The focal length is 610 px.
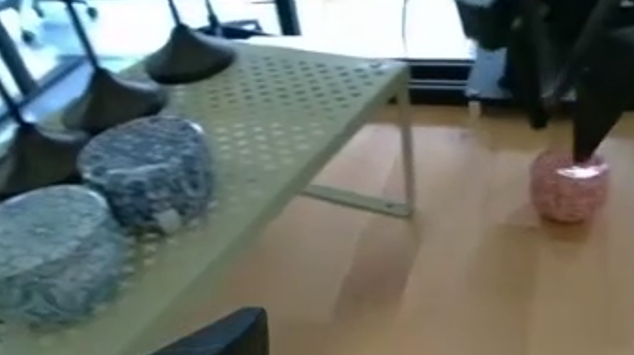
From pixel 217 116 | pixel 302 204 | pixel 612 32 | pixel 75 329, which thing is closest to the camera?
pixel 75 329

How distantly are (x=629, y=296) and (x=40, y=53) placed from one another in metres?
3.514

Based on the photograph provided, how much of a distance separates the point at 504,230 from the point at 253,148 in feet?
0.720

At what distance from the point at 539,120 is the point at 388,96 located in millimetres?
141

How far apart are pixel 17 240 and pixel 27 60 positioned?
3.400 metres

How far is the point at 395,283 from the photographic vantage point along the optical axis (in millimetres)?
446

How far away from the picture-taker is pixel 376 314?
425mm

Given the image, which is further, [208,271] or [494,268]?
[494,268]

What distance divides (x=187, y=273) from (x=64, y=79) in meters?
3.095

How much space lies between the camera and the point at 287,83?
434 millimetres

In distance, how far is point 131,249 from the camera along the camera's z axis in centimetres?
30.8

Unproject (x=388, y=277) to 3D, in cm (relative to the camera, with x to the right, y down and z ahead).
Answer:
(5.5, 7.6, 45.3)

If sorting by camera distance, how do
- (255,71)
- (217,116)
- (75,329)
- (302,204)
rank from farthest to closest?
(302,204), (255,71), (217,116), (75,329)

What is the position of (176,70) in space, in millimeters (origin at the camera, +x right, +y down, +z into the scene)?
(-99, -77, 462)

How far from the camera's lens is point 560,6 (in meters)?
0.376

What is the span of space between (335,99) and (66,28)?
11.555 feet

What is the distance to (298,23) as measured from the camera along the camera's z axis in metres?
2.364

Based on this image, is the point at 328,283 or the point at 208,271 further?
the point at 328,283

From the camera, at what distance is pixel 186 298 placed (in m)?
0.278

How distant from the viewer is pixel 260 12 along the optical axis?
3032 mm

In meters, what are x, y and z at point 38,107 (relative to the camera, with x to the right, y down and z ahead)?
(-1.227, -0.304, 2.904)

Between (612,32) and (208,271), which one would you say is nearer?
(208,271)

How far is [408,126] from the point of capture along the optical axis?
18.36 inches
